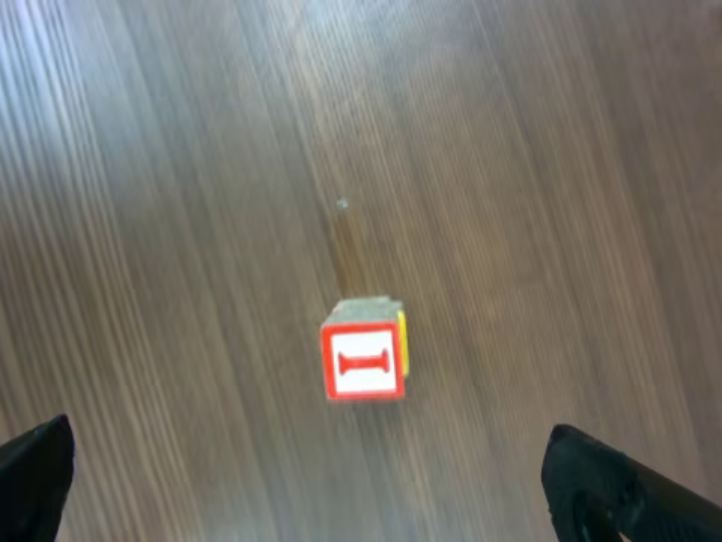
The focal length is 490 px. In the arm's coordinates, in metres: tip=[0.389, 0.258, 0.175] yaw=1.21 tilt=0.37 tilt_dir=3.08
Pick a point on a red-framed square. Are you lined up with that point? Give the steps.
Red-framed square: pixel (345, 328)
Where the gripper would land: (336, 345)
Offset right in the image: about 0.003 m
Offset up in the image: about 0.006 m
Image right, in the arm's axes = (cos(yaw), sin(yaw)) = (cos(1.21), sin(1.21)) = (0.353, 0.936)
Image up, in the arm's axes = (-sin(yaw), cos(yaw)) = (-0.936, 0.353)
Move = offset right * image right + offset up * image up = 0.003 * (0.353, 0.936) + 0.006 * (-0.936, 0.353) = (-0.005, 0.005) m
Target = tip + move = (0.389, 0.258) + (-0.005, 0.005) = (0.384, 0.263) m
Distance to move = sqrt((-0.005)^2 + 0.005^2) = 0.007 m
Lined up (within 0.02 m)? 0.007 < 0.02, so yes
